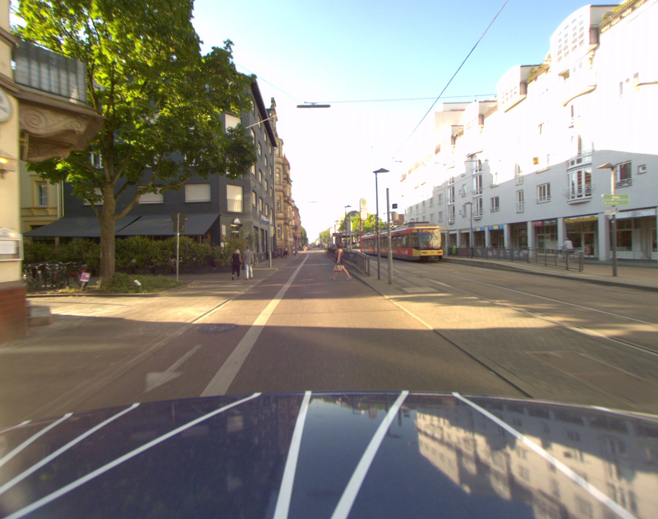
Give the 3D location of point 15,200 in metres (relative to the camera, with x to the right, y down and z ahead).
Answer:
(-5.44, -1.02, 4.52)

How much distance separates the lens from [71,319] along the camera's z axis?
640 cm

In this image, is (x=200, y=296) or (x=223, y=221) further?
(x=223, y=221)

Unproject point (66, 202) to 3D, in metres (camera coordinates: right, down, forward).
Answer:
(-19.93, -4.27, 20.05)

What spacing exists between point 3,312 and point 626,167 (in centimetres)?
3016

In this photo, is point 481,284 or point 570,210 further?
point 570,210

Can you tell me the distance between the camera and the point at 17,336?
444 cm

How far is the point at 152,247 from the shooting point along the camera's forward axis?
1651 centimetres

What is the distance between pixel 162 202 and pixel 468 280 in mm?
20927

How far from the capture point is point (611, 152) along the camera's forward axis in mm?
20691

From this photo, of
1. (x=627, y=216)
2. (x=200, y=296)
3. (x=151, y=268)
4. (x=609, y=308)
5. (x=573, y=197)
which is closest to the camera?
(x=609, y=308)

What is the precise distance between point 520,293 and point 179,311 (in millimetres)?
10402

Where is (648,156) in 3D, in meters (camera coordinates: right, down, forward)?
(19.23, -6.27, 18.65)

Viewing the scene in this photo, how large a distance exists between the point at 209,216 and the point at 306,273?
29.3ft

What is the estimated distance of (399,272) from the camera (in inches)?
612

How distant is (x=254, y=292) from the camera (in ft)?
36.2

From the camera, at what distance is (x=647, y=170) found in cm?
1875

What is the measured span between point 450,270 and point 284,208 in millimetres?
28765

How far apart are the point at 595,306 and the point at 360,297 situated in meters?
5.95

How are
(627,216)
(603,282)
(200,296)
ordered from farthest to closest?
1. (627,216)
2. (603,282)
3. (200,296)

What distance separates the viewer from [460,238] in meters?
41.2

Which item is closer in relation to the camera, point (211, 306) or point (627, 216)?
point (211, 306)

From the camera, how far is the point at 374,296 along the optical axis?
9.24 metres
